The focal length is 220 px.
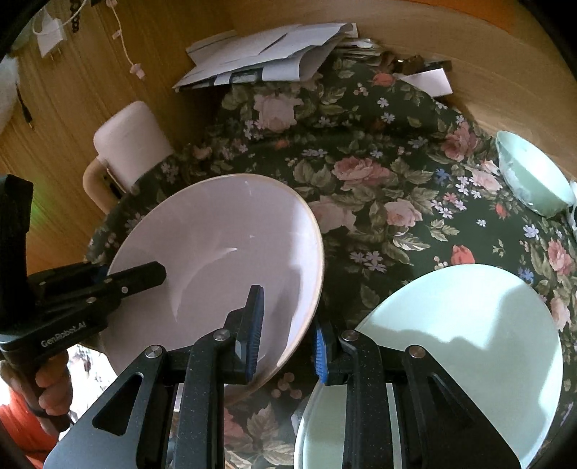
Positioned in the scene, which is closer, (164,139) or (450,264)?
(450,264)

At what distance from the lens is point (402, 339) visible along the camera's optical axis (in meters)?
0.101

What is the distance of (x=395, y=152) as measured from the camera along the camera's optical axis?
0.728 feet

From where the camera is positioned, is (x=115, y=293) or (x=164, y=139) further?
(x=164, y=139)

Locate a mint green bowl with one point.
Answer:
(530, 177)

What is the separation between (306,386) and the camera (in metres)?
0.112

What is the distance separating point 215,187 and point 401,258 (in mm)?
151

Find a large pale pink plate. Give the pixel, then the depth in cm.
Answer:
(224, 260), 17.0 cm

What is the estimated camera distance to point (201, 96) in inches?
10.99

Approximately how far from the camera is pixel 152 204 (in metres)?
0.224

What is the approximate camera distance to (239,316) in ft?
0.304

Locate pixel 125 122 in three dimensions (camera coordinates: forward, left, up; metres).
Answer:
(0.165, 0.162, 0.120)

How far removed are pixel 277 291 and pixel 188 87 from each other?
277 millimetres

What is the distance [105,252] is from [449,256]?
0.338 meters

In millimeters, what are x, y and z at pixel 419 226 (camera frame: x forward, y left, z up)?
(164, -117, 11)

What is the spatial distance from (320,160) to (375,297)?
16.4 centimetres

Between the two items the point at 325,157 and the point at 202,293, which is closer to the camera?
the point at 202,293

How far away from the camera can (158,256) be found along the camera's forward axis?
163 millimetres

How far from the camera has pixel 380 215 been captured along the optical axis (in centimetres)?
18.0

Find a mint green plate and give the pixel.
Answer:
(462, 354)
